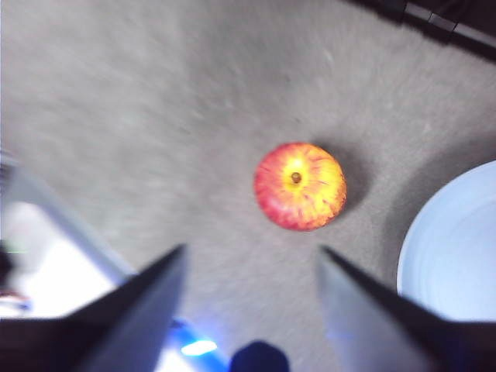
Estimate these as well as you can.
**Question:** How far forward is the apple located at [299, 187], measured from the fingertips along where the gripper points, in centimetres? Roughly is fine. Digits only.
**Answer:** 13

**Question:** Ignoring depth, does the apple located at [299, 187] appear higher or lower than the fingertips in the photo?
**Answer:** higher

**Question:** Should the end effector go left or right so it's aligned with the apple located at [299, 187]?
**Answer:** right

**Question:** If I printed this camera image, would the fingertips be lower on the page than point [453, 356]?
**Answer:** no

